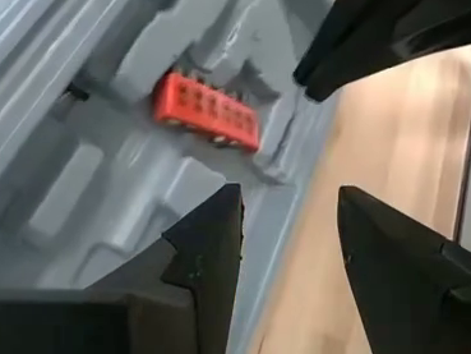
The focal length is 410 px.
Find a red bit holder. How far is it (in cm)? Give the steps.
Location: (208, 114)
Opposite edges: (200, 134), (217, 88)
Apparent size = sqrt((217 - 200)**2 + (134 - 88)**2) = 49 px
Real size ~ 2.1 cm
Depth = focal length * real size / apparent size = 410 * 2.1 / 49 = 17.6 cm
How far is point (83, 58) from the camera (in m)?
0.128
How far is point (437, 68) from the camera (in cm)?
38.8
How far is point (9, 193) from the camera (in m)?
0.122
